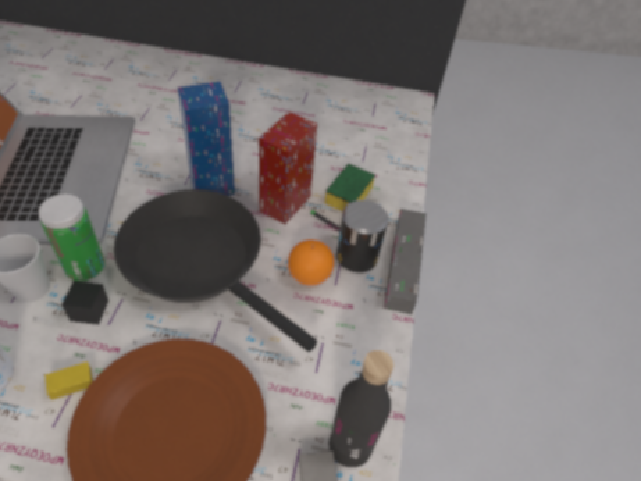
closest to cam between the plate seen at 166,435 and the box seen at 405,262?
plate

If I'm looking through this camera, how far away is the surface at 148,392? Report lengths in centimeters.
71.9

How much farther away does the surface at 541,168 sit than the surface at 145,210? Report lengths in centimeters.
130.7

